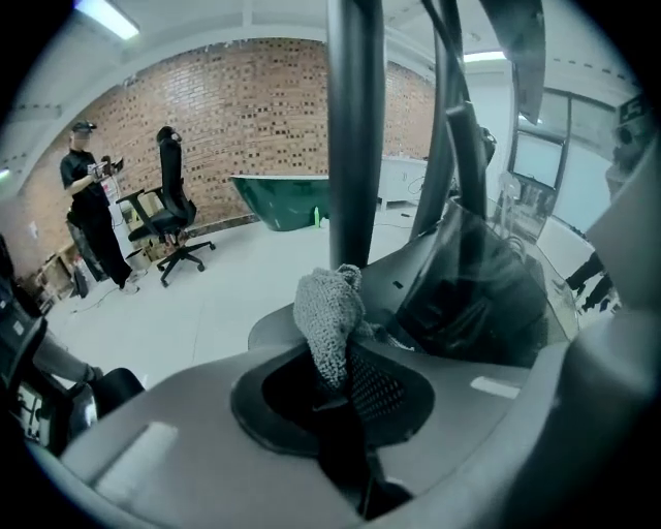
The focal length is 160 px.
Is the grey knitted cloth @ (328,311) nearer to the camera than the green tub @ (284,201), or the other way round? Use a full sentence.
Between the green tub @ (284,201) and the grey knitted cloth @ (328,311), the lens is nearest to the grey knitted cloth.
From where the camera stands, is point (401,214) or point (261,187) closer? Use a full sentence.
Checking point (401,214) against point (261,187), the one with less depth is point (261,187).
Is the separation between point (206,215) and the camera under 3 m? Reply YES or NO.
YES
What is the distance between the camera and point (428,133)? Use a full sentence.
The camera depth at point (428,133) is 2.13 m.
